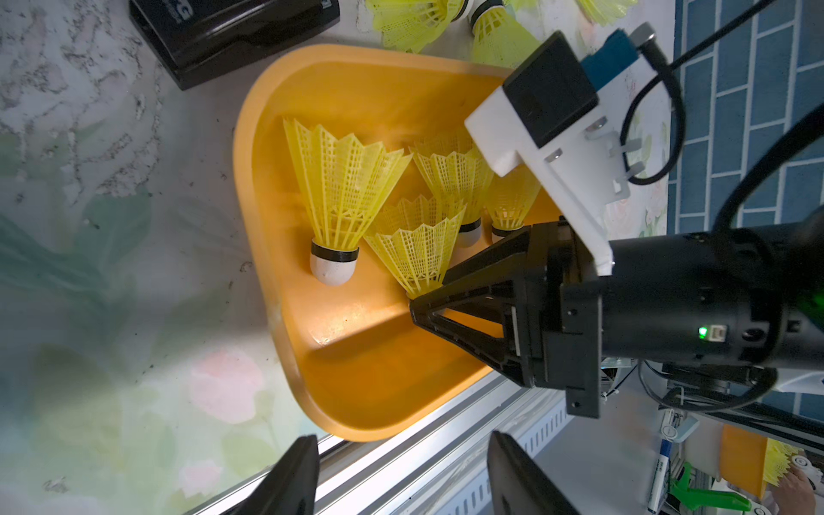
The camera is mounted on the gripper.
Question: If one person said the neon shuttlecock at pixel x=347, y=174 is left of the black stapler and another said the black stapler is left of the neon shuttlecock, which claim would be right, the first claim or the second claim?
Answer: the second claim

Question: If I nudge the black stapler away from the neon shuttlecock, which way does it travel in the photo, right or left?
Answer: left

